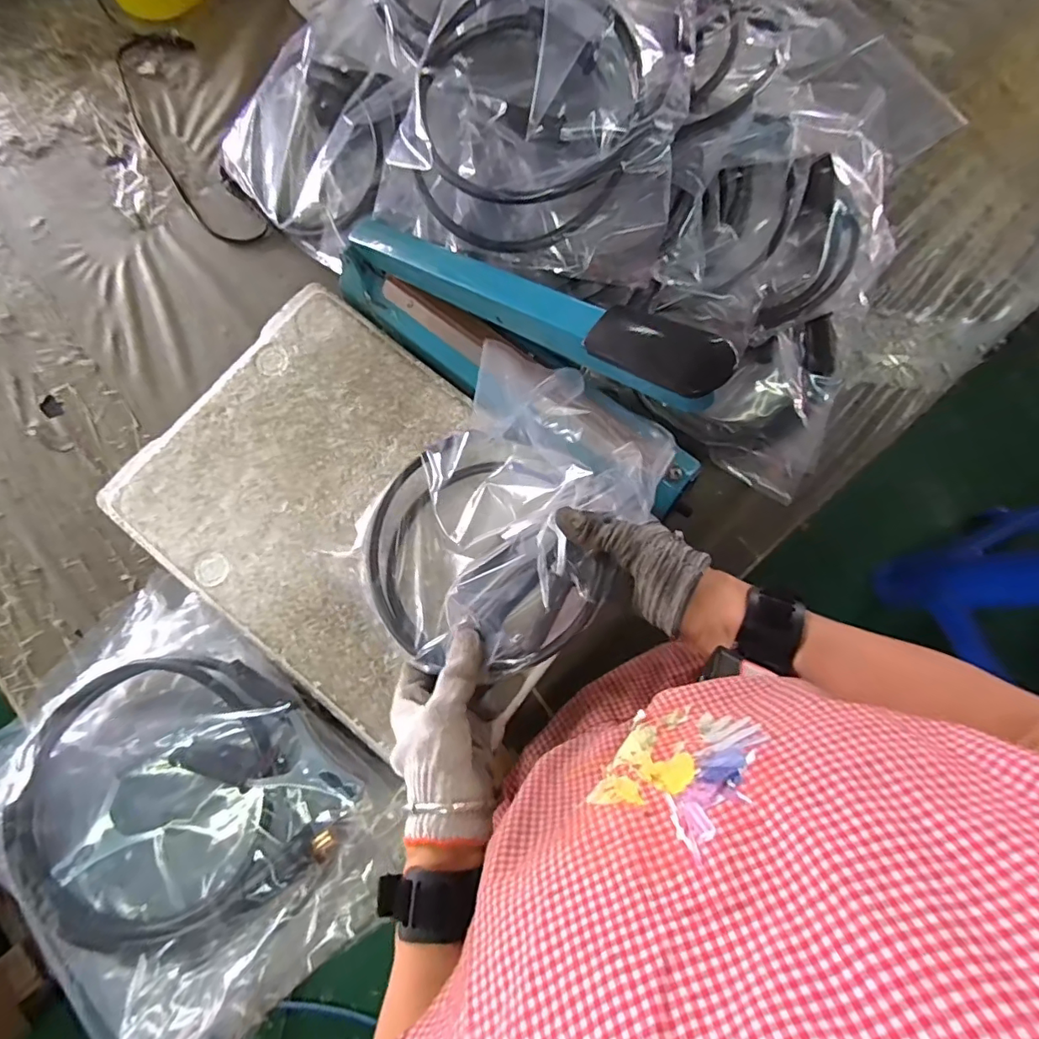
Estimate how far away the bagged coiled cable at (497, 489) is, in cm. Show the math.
Edge pixels: (595, 390), (413, 664)
Real size ≈ 26.8 cm
Apparent size = √((595 - 413)² + (664 - 390)²) = 329 px
Focal length ≈ 540 px
Distance = focal length × real size / apparent size = 540 × 26.8 / 329 = 44.0 cm
